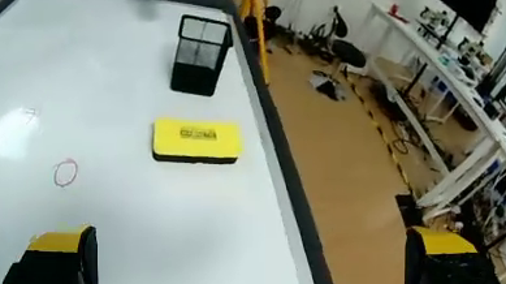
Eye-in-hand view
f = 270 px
In real life, the smooth yellow plastic eraser at pixel (180, 140) is about 4.2 inches long.
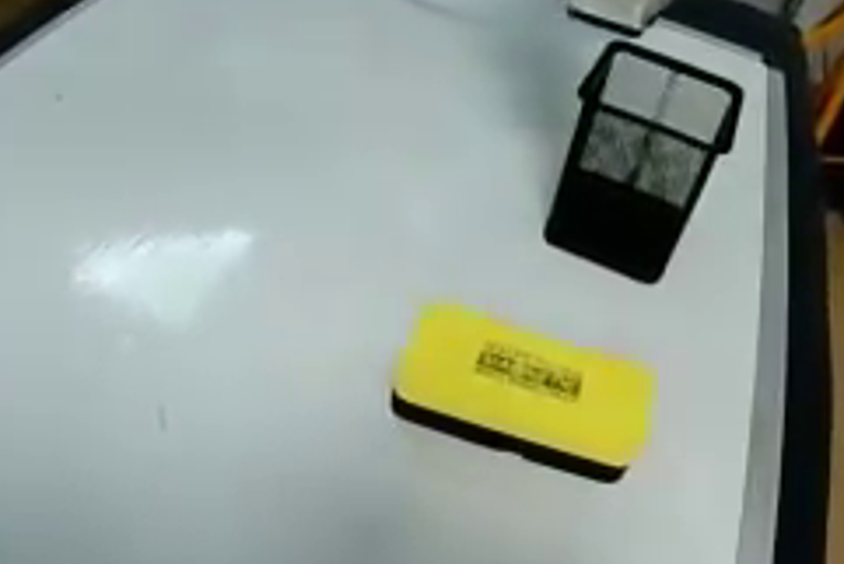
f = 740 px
In real life, the yellow rectangular block eraser at pixel (485, 380) is about 4.2 inches long.
